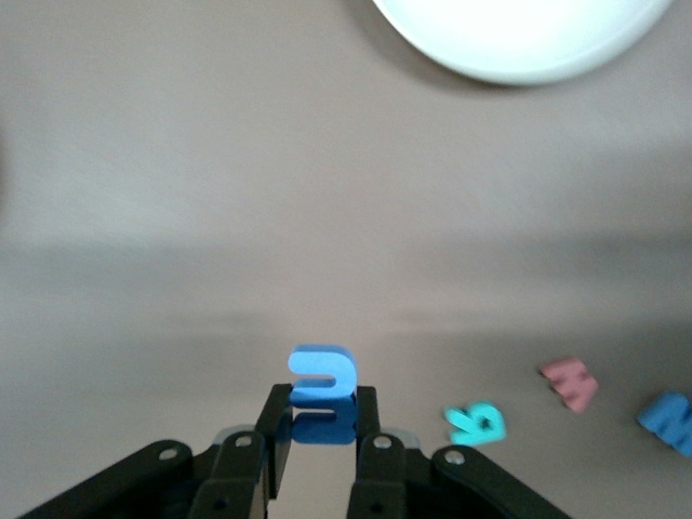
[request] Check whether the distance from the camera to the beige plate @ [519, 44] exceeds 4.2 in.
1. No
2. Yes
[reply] 2.
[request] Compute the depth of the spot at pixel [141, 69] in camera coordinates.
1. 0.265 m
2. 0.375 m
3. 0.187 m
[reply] 1.
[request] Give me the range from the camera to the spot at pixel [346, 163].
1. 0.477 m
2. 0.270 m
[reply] 2.
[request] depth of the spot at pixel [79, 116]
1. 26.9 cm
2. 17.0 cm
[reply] 1.
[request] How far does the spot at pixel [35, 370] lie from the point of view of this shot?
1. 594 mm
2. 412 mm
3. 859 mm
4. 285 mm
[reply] 4.
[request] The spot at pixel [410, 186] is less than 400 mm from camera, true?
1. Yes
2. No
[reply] 1.
